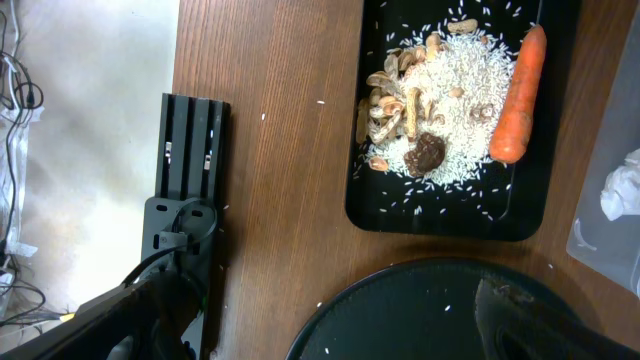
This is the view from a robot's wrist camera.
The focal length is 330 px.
Quick one: fingertip distance to the black slotted stand at (185, 171)?
Answer:
26.7 cm
Could you work out how far sideways the hand needs to shift to line up with the shallow black tray at (451, 216)?
Answer:
13.7 cm to the right
Along the gripper's forward direction, how far do the fingertips have left to the carrot at (515, 95)?
Answer:
24.1 cm
Estimate the sideways and vertical offset of the carrot at (515, 95) from the gripper's line of sight.
Answer:
18.5 cm to the right, 1.0 cm up
what's the forward distance to the shallow black tray at (451, 216) from the fingertips along the tool axis
Answer:
21.9 cm
